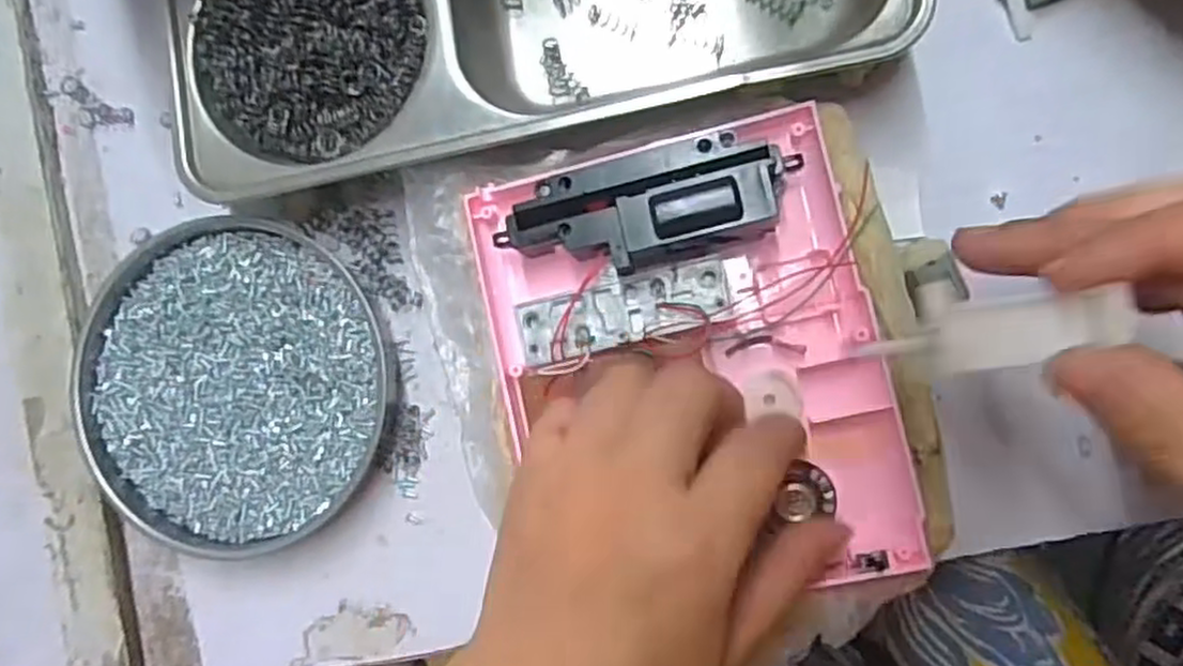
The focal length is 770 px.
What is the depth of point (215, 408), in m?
0.318
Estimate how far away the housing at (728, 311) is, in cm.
27.4
